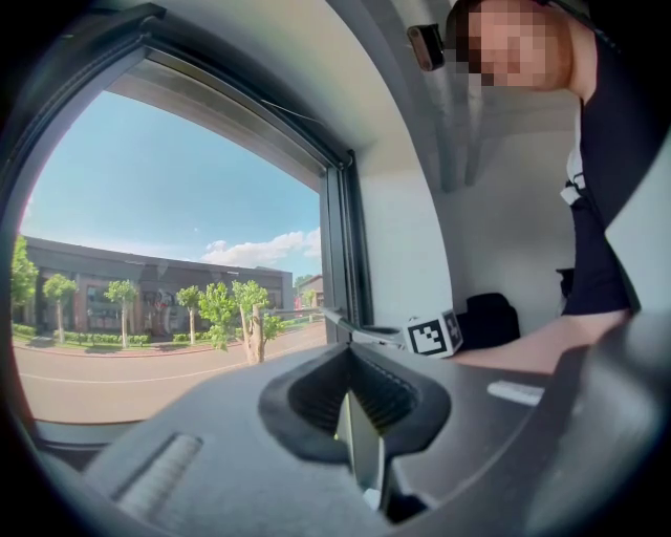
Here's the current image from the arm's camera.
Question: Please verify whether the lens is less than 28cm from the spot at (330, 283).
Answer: No.

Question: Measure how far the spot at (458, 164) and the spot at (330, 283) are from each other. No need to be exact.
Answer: About 124cm apart.

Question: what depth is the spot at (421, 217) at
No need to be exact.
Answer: Approximately 45cm.

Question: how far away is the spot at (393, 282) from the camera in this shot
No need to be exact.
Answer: Roughly 49cm from the viewpoint.

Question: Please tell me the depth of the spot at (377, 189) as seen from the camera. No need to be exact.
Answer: The depth is 55cm.

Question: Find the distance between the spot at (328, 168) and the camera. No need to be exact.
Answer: 61cm.

